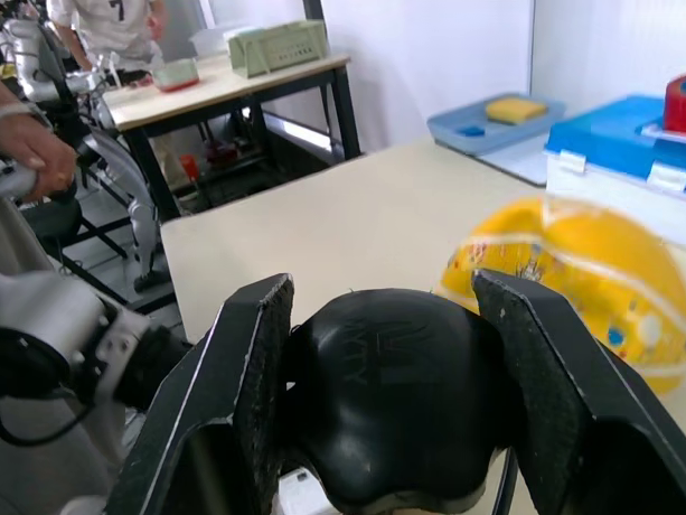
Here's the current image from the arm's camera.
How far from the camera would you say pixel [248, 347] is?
Estimated at 6.7 cm.

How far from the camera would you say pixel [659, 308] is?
Estimated at 25.5 cm.

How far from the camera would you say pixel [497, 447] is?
Estimated at 7.1 cm.

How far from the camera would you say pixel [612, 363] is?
Estimated at 6.2 cm.

